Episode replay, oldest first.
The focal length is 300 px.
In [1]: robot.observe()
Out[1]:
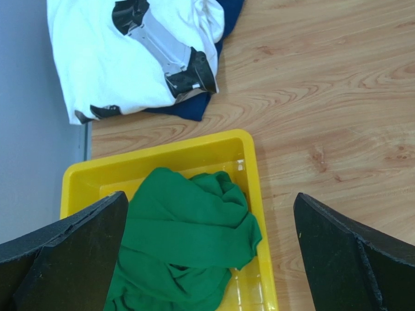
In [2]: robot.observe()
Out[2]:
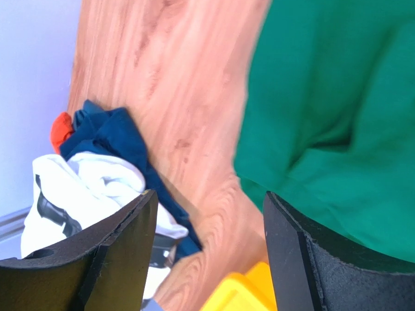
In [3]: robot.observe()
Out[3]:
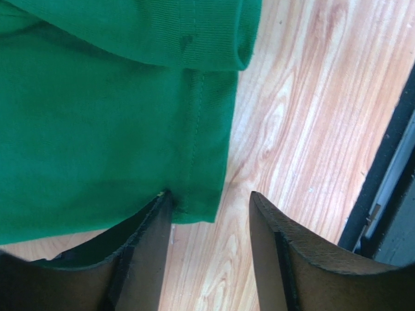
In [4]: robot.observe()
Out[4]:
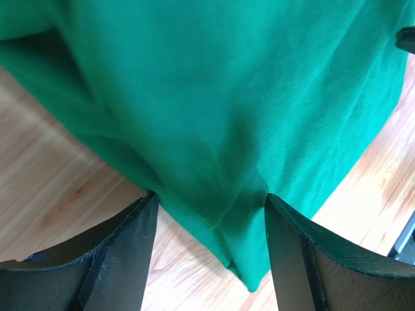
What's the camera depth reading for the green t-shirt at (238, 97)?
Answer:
about 11.3 cm
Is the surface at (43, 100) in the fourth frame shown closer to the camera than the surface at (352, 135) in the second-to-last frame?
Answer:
yes
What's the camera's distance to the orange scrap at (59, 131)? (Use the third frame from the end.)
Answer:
about 42.1 cm
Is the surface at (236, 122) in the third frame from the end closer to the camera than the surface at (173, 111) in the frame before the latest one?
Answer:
no
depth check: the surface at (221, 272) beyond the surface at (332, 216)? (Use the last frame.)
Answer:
no
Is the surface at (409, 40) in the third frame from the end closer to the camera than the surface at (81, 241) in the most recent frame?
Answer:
no
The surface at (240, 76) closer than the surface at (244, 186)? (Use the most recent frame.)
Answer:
yes
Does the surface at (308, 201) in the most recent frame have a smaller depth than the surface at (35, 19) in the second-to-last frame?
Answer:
no
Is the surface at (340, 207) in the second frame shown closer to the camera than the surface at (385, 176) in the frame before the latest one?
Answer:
no
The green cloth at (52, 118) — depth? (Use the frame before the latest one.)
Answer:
about 12.3 cm
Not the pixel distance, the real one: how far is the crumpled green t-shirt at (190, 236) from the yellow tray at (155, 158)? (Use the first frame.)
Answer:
about 11.2 cm
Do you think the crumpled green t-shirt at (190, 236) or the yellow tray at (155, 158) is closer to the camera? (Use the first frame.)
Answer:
the crumpled green t-shirt
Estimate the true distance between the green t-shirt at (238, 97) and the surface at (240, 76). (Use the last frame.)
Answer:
about 0.8 cm
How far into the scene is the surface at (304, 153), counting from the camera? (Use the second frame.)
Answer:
about 26.6 cm
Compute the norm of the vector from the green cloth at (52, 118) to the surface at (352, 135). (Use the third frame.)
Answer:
about 15.4 cm
